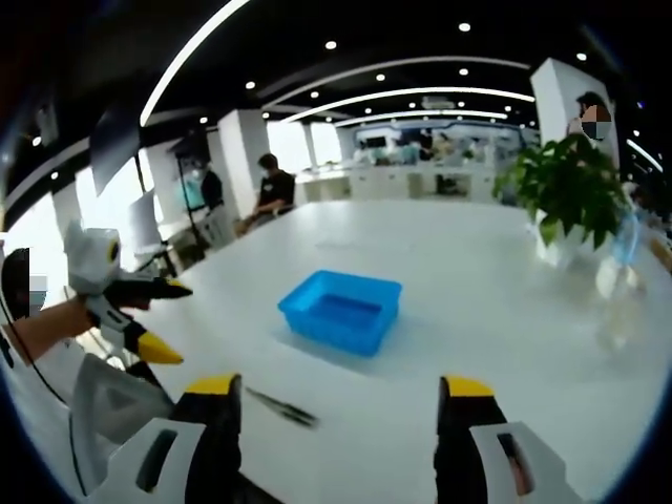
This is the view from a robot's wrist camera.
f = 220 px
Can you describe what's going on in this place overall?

This looks like a large indoor workspace or lab with a dark ceiling and bright strip lights. Gripper fingers with yellow tips reach over a white table that holds a few items, including a plant near one side. Several people can be seen around the room in the background.

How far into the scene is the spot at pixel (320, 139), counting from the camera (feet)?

The camera sees the spot at pixel (320, 139) at a depth of 16.5 feet.

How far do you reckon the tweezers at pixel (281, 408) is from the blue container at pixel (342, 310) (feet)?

The blue container at pixel (342, 310) lies at a distance from the tweezers at pixel (281, 408) of about 0.7 feet.

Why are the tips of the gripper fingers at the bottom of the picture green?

They're yellow, not green.

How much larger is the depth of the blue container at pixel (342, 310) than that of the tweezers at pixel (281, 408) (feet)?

The additional distance from the camera to the blue container at pixel (342, 310), beyond the tweezers at pixel (281, 408), is 0.5 feet.

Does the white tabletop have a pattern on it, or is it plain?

The tabletop looks plain, with no obvious pattern.

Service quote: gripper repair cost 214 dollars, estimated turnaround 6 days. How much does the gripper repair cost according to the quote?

The gripper repair costs 214 dollars.

